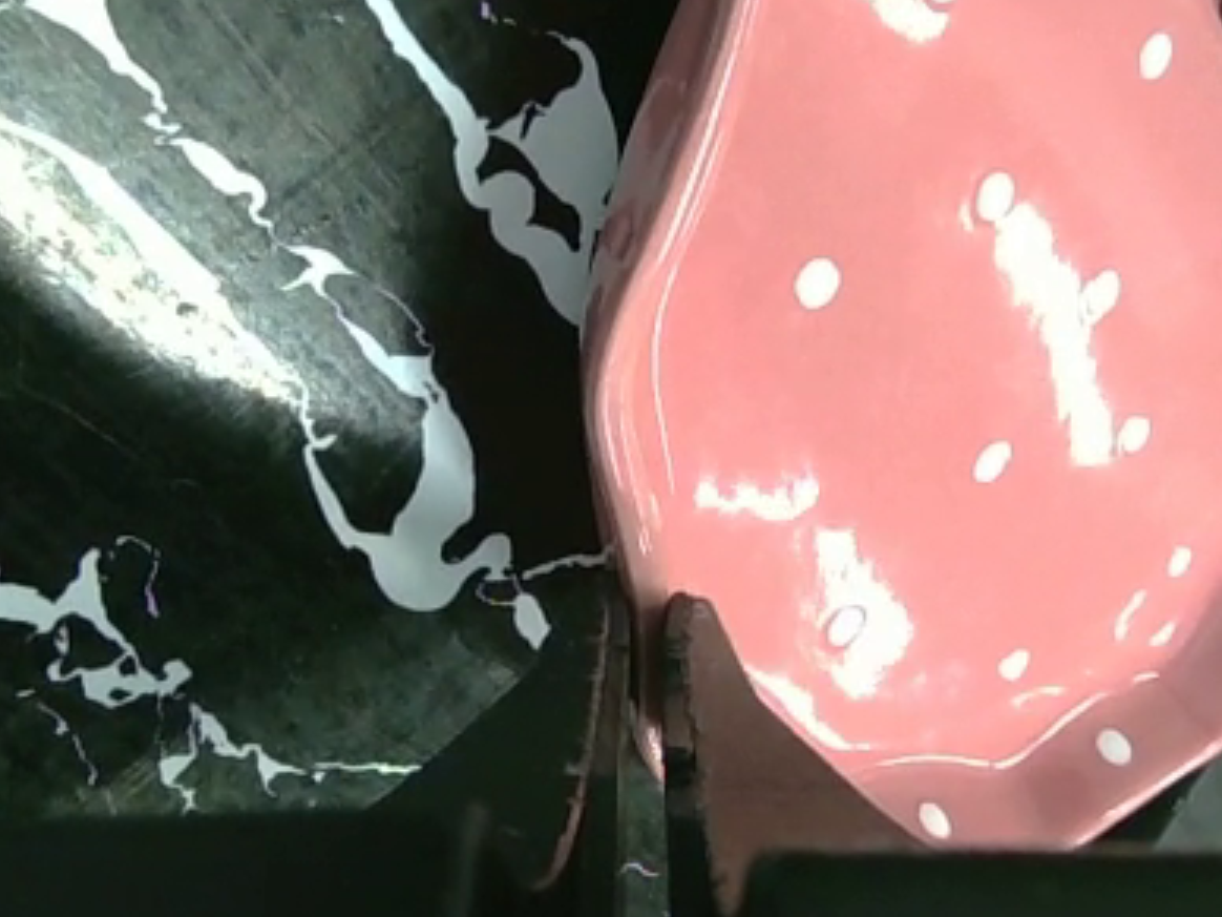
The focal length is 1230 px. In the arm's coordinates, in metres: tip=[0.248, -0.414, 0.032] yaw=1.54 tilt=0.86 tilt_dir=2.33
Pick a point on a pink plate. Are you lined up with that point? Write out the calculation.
Pink plate: pixel (1050, 322)
Spot straight below the gripper: (656, 627)
Error right in the picture ≈ 0.078 m
Error up in the picture ≈ 0.029 m
Picture right, in the arm's axes = (cos(yaw), sin(yaw)) = (cos(1.54), sin(1.54)) = (0.031, 1.000)
Picture up, in the arm's axes = (-sin(yaw), cos(yaw)) = (-1.000, 0.031)
Move = error right × picture right + error up × picture up = 0.078 × (0.031, 1.000) + 0.029 × (-1.000, 0.031) = (-0.027, 0.079) m
New position = tip + move = (0.248, -0.414) + (-0.027, 0.079) = (0.221, -0.335) m
Distance to move = √((-0.027)² + 0.079²) = 0.083 m
Lined up (within 0.02 m)? 0.083 ≥ 0.02, so no
